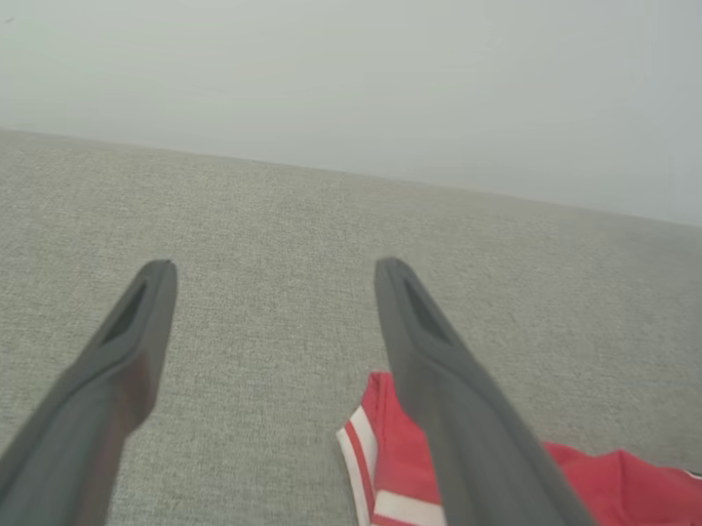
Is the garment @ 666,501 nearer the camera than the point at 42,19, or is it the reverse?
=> the garment @ 666,501
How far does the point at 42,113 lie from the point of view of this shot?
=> The point at 42,113 sits about 0.585 m away.
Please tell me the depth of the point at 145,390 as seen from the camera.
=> Roughly 0.080 m.
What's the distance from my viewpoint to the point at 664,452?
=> Maybe 0.260 m.
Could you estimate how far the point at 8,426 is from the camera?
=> It's about 0.190 m away.
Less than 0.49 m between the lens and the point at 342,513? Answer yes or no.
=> Yes.
